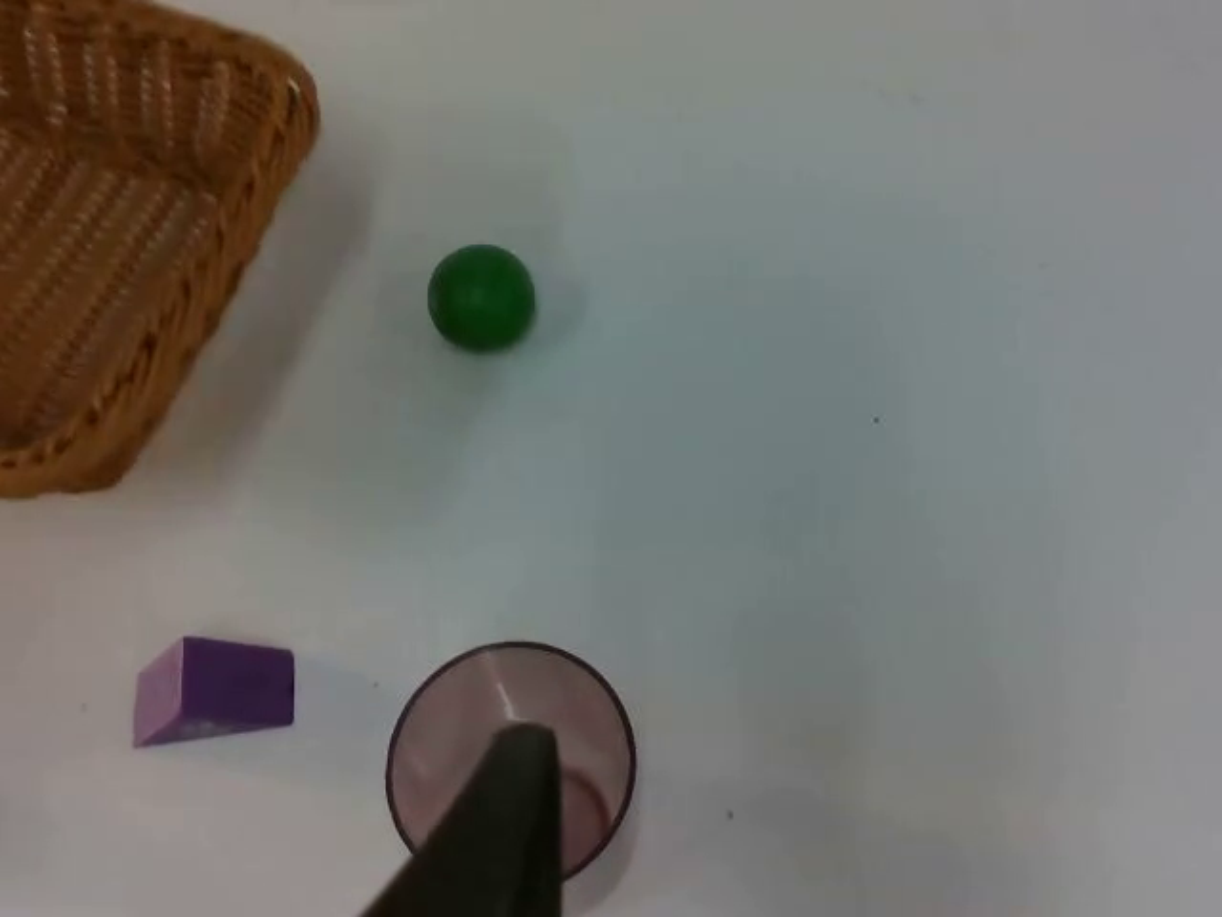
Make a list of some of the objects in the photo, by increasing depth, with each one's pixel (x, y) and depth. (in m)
clear pink cup: [442, 734], 0.347 m
purple block: [199, 688], 0.408 m
green ball: [480, 297], 0.471 m
brown wicker basket: [147, 153], 0.519 m

